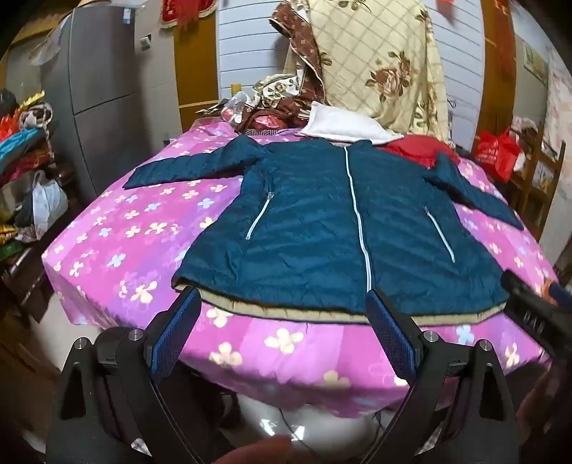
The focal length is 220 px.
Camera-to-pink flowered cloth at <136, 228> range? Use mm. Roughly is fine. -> 409
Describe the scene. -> A dark jacket is spread out on a bed with a pink flowered cover in a cluttered room. Pillows and patterned fabric are at the far end, and piles of clothes sit to the left. Black gripper fingers show at the bottom of the view.
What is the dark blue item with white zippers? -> A jacket
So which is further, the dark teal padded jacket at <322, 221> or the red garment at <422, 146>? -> red garment
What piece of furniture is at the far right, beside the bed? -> Chair
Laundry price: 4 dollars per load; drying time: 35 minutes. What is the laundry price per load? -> 4 dollars
